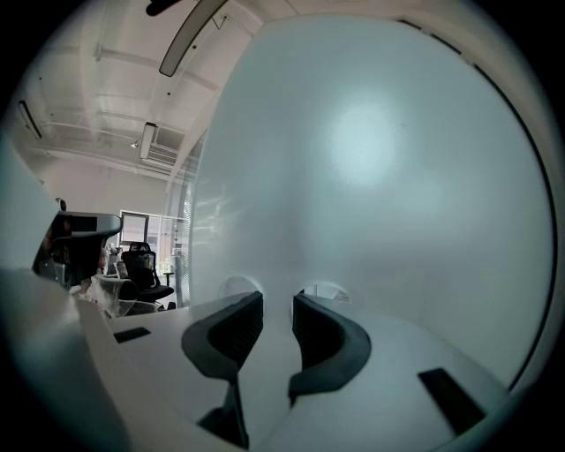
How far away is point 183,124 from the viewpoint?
7.344 ft

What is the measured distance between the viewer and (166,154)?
2520 millimetres
